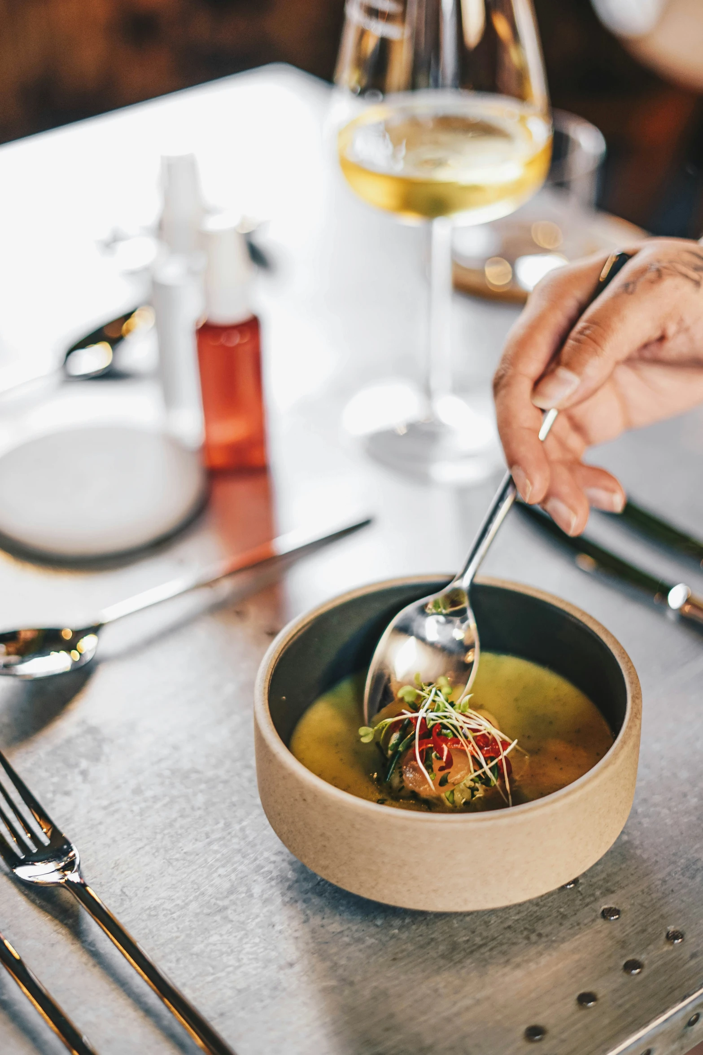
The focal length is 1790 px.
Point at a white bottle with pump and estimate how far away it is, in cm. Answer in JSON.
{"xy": [179, 297], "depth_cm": 89.5}
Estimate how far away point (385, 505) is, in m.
0.877
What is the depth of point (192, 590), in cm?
81.1
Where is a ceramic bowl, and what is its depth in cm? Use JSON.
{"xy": [444, 839], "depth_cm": 59.7}
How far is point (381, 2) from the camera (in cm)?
86.1
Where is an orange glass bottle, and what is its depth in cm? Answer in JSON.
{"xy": [231, 356], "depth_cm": 85.5}
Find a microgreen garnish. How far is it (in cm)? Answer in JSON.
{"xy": [441, 740], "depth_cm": 65.4}
